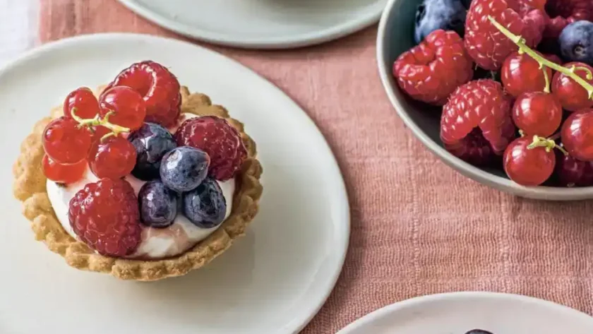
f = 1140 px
[request] Estimate the real-world distance between the fruit tartlet at x=138, y=177 and the golden pastry crust at x=121, y=266.
[reply] 2.4 centimeters
[request] How far back from the lens is the redcurrant at x=537, y=114?
[reply] 30.4 centimeters
[request] What's the z-distance of the golden pastry crust at x=121, y=266 from the camera?
[reply] 30.0 centimeters
[request] Depth to the blueberry at x=150, y=150, please.
[reply] 29.8 centimeters
[request] Tell me if the spot at pixel x=457, y=210 is beyond 70 centimeters from the camera.
[reply] No
[request] Estimate how far the red raspberry at x=477, y=121 lies from the blueberry at x=150, y=150 in the physical scene.
[reply] 8.9 centimeters
